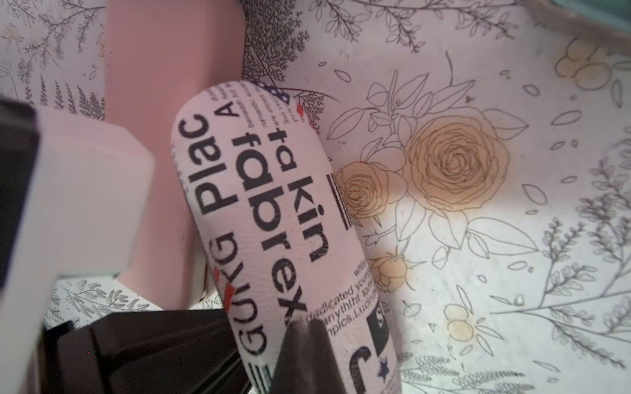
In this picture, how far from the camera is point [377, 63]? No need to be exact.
I'd estimate 13 centimeters.

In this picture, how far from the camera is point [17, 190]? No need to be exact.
I'd estimate 4 centimeters.

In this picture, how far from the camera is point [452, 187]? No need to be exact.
I'd estimate 13 centimeters.

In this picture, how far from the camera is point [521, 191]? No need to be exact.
I'd estimate 12 centimeters.

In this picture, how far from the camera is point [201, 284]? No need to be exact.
I'd estimate 16 centimeters.

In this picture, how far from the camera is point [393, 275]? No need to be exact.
I'd estimate 15 centimeters.

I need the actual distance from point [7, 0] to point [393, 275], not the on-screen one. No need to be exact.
Best guess: 33 centimeters.

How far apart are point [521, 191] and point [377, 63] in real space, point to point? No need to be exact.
Approximately 8 centimeters.

